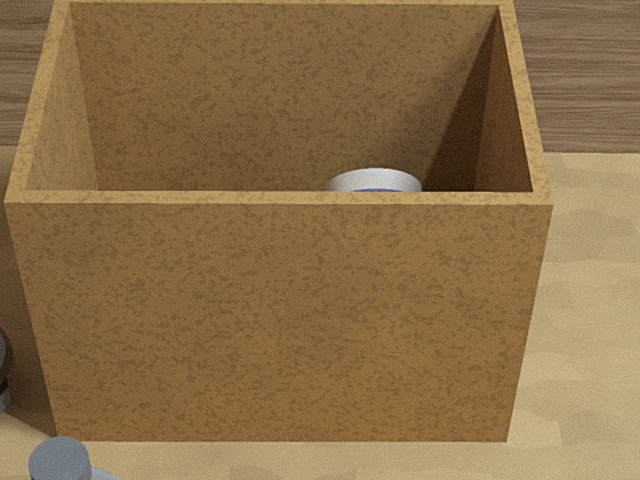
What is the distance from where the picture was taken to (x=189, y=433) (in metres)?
0.83

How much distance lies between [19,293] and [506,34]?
40.6 centimetres

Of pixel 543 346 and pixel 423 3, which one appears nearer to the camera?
pixel 423 3

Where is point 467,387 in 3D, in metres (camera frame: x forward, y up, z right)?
(0.795, -0.094, 0.094)

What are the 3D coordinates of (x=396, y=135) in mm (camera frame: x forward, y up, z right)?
(894, 75, 55)

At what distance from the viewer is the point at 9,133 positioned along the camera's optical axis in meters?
2.04

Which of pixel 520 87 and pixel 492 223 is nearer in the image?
pixel 492 223

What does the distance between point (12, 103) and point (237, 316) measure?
1457 mm

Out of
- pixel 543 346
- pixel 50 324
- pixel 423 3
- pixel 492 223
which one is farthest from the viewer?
pixel 543 346

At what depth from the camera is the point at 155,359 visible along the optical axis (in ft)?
2.54

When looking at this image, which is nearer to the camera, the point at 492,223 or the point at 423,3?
the point at 492,223

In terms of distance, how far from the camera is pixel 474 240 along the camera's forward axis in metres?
0.70

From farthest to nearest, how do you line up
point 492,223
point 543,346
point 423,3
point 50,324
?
1. point 543,346
2. point 423,3
3. point 50,324
4. point 492,223

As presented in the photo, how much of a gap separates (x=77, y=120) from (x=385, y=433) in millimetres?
295

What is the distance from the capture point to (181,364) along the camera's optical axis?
77.7 cm

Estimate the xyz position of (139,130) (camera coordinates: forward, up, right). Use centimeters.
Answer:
(89.0, 7.8, -12.9)

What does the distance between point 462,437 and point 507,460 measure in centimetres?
3.3

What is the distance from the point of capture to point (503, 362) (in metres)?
0.78

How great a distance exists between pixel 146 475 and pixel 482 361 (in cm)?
23.2

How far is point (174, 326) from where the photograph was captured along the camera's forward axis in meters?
0.75

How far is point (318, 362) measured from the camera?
0.78 metres

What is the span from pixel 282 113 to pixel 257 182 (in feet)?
0.23

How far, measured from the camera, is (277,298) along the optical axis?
734 millimetres
